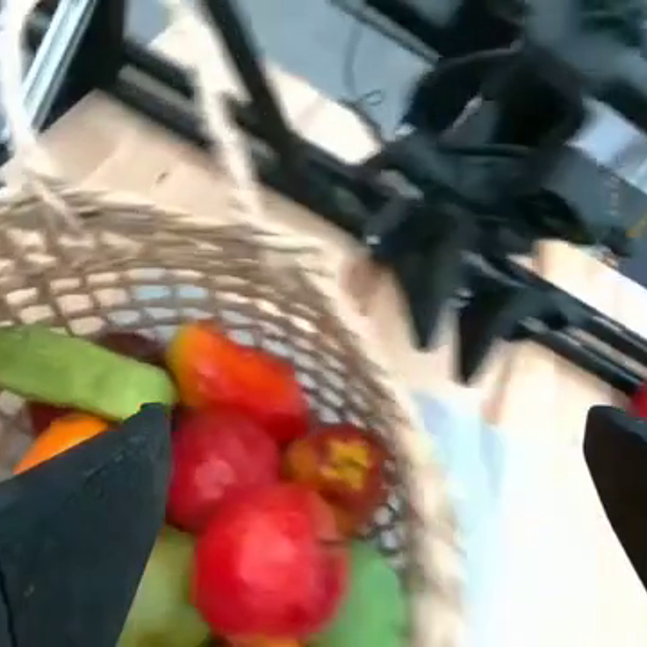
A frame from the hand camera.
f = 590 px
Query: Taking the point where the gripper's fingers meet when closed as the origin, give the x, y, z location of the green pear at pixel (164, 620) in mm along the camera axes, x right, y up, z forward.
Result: (-94, -127, 178)
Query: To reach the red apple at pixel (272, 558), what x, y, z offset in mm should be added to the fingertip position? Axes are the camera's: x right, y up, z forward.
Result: (-40, -93, 172)
